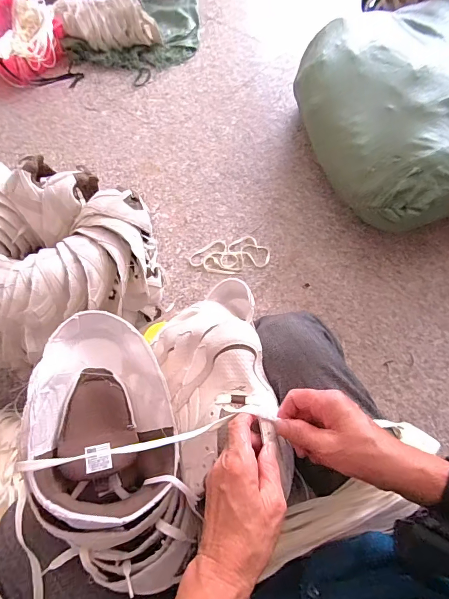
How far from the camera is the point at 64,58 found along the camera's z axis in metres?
1.35

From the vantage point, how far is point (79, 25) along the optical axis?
1.31 m

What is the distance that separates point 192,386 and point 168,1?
5.725 ft

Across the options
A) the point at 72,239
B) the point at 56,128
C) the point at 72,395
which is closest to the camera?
the point at 72,395

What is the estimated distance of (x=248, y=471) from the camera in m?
0.30

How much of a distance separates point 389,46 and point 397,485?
1043 millimetres

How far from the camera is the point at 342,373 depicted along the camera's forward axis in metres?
0.41

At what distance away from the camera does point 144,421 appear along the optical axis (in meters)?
0.40

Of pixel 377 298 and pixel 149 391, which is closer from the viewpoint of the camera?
pixel 149 391

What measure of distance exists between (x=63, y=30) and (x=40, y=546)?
1.66 m

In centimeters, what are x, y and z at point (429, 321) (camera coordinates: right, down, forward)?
(52.5, 5.7, 89.7)

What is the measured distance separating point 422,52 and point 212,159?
0.62m

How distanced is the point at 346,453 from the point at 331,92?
0.92 meters

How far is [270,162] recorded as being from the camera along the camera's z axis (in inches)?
44.98

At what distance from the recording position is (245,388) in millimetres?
373

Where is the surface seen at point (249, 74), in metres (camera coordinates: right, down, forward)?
(0.093, -0.851, 1.326)

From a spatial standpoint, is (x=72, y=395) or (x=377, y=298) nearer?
(x=72, y=395)

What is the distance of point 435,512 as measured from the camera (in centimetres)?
28.4

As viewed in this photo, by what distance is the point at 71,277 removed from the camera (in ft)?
1.99

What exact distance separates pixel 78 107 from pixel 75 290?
101.1cm

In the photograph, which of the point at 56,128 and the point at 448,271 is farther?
the point at 56,128

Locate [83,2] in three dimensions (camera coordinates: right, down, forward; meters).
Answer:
(-0.534, -1.124, 1.327)

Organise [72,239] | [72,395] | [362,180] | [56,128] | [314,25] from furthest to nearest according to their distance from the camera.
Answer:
1. [314,25]
2. [56,128]
3. [362,180]
4. [72,239]
5. [72,395]
